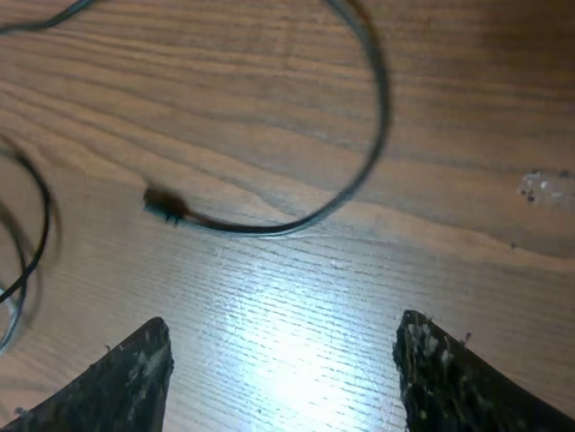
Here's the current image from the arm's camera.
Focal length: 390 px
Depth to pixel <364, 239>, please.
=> 21.6 centimetres
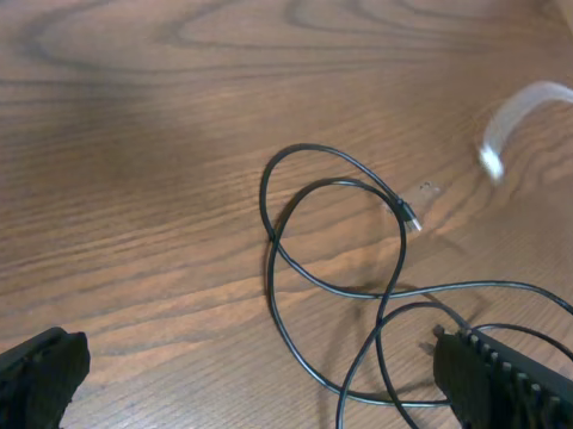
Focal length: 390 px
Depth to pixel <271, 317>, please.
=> 29.6 centimetres
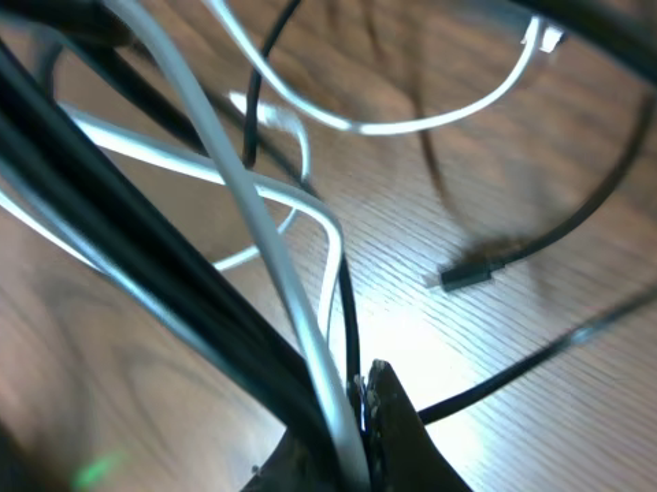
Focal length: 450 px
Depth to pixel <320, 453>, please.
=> 6.0 centimetres
